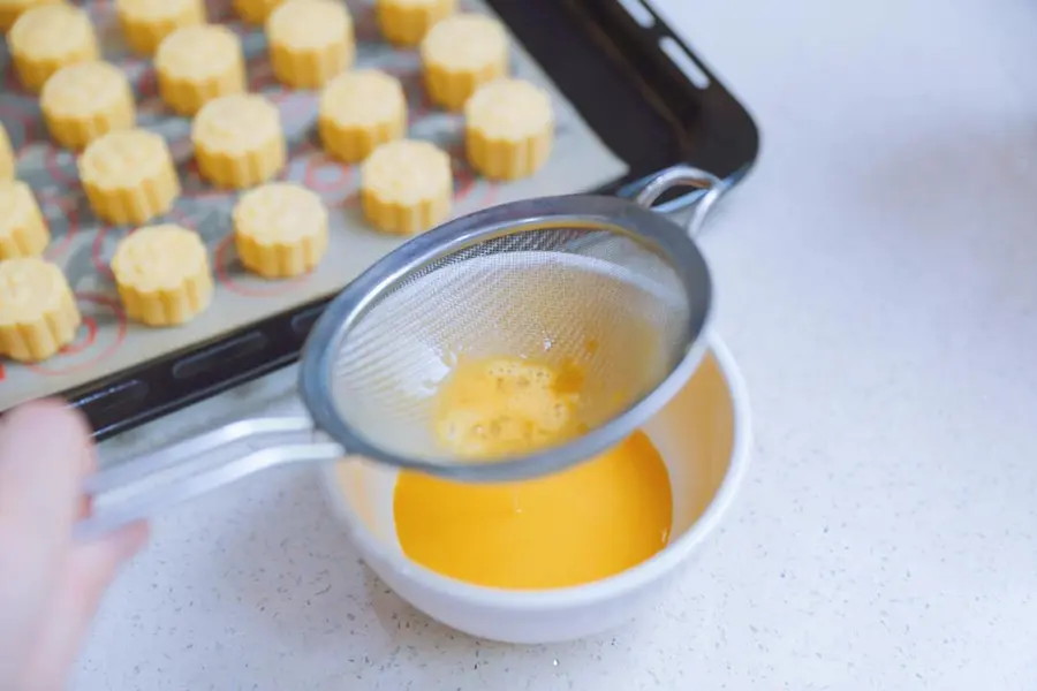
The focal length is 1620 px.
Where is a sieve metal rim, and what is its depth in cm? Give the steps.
Location: (464, 240)
Edges: (299, 385), (706, 264)
Span in pixels = √((706 − 299)² + (385 − 264)²) = 425 px
True span ≈ 13.3 cm
Distance from the camera = focal length × true span ÷ span in pixels = 1620 × 13.3 ÷ 425 = 50.7 cm
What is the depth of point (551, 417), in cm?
53.8
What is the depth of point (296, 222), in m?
0.642
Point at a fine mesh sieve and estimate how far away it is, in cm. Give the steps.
Location: (474, 310)
Edges: (77, 526), (699, 255)
Span in pixels = √((699 − 77)² + (526 − 255)²) = 678 px
True span ≈ 22.2 cm
Distance from the camera = focal length × true span ÷ span in pixels = 1620 × 22.2 ÷ 678 = 53.0 cm
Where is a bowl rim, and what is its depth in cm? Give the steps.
Location: (595, 587)
Edges: (363, 556), (743, 477)
Span in pixels = √((743 − 363)² + (556 − 477)²) = 388 px
True span ≈ 11.3 cm
Distance from the camera = focal length × true span ÷ span in pixels = 1620 × 11.3 ÷ 388 = 47.2 cm
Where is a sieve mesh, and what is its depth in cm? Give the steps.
Location: (512, 316)
Edges: (332, 374), (684, 285)
Span in pixels = √((684 − 332)² + (374 − 285)²) = 363 px
True span ≈ 12.2 cm
Distance from the camera = focal length × true span ÷ span in pixels = 1620 × 12.2 ÷ 363 = 54.4 cm
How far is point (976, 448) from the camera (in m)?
0.590
